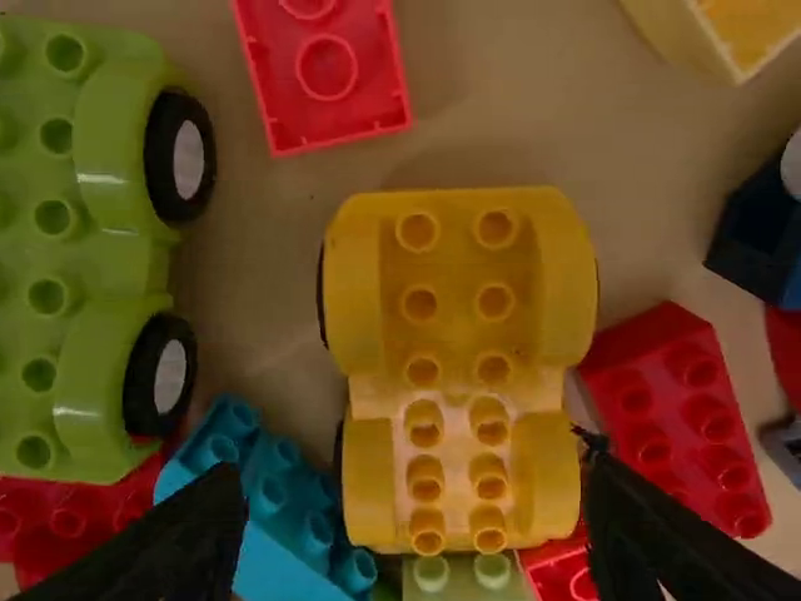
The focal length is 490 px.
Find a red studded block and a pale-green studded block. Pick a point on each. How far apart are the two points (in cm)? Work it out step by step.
Red studded block: pixel (683, 418), depth ≈ 12.2 cm
Pale-green studded block: pixel (464, 579), depth ≈ 12.8 cm
Offset in the image plane ≈ 7.0 cm
Depth offset = 12.8 − 12.2 = 0.6 cm
Straight-line distance = √(offset in the image plane² + depth offset²) = √(7.0² + 0.6²) = 7.0 cm
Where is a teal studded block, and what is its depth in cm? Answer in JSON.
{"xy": [277, 501], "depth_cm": 12.0}
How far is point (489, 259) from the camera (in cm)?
10.5
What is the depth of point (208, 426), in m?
0.13
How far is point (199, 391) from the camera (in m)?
0.14
